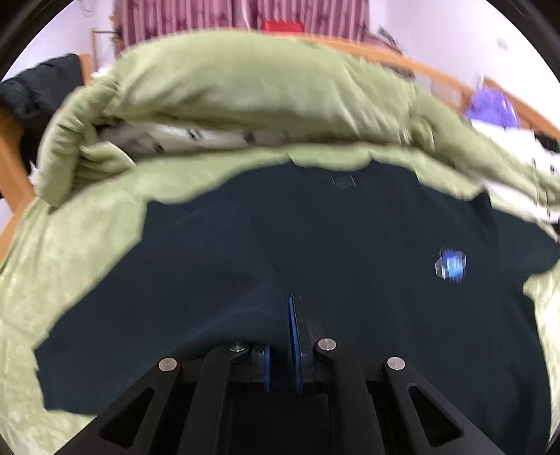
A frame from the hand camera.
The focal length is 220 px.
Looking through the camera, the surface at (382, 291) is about 0.200 m away.
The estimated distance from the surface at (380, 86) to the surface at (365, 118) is 0.111 m.
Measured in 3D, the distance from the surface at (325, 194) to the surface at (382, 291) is 0.156 m.
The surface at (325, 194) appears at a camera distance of 0.306 m.
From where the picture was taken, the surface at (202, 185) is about 0.338 m away.
